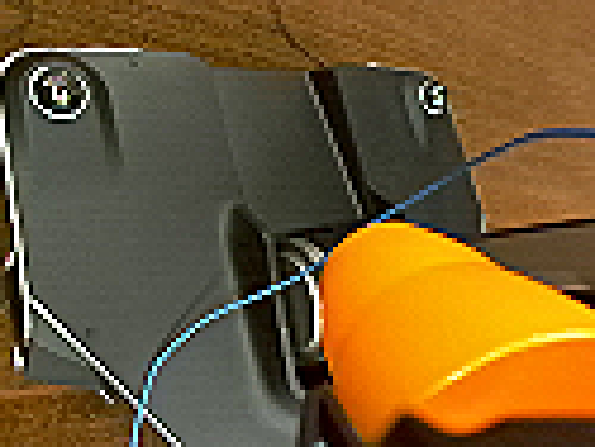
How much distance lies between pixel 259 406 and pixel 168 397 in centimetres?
8.9

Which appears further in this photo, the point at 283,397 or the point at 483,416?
the point at 283,397

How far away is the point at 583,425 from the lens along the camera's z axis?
0.274 ft

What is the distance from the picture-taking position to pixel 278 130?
58.0 cm

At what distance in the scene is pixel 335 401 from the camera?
0.389 feet

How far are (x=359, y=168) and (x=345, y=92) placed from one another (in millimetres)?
112

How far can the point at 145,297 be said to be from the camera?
1.315 feet

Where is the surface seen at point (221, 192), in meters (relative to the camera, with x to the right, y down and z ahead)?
(-0.083, -0.034, 0.466)

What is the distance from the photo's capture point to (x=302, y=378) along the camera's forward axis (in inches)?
17.19

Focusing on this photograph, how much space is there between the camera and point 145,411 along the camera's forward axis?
37.3 centimetres

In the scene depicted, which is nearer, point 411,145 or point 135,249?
point 135,249

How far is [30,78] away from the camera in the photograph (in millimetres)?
392

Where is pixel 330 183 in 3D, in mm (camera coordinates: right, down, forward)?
(45, -55, 598)

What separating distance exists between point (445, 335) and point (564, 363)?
0.177 ft

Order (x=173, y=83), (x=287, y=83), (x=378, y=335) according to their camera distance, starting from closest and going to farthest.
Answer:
(x=378, y=335) < (x=173, y=83) < (x=287, y=83)

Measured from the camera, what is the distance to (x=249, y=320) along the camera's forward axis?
430 millimetres

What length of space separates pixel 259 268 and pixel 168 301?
0.306ft

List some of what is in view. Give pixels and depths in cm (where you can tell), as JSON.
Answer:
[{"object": "thin blue cable", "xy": [245, 301]}, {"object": "orange rounded bowl", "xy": [473, 335], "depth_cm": 12.9}]
